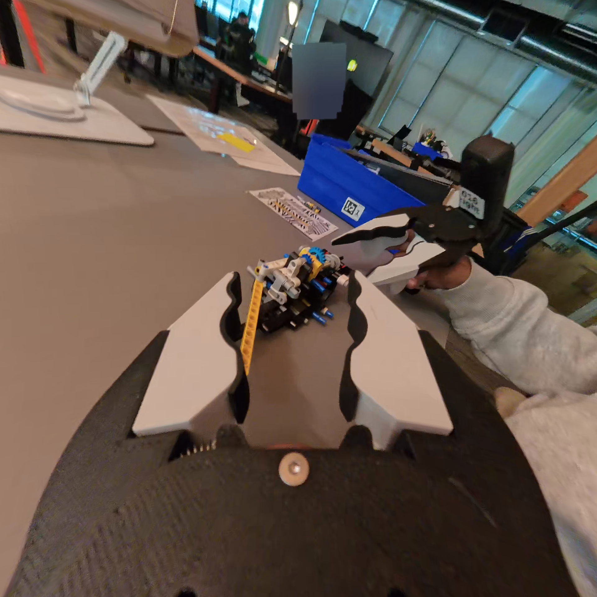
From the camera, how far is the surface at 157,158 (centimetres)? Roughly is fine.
Maybe 37 cm.
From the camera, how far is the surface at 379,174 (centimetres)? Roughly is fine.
Maybe 48 cm.
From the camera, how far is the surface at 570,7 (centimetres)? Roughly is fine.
Maybe 311 cm.
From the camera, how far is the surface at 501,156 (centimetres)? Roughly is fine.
Maybe 23 cm.
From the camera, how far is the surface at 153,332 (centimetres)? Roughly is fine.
Maybe 18 cm.
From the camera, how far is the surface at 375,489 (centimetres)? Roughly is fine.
Maybe 5 cm.
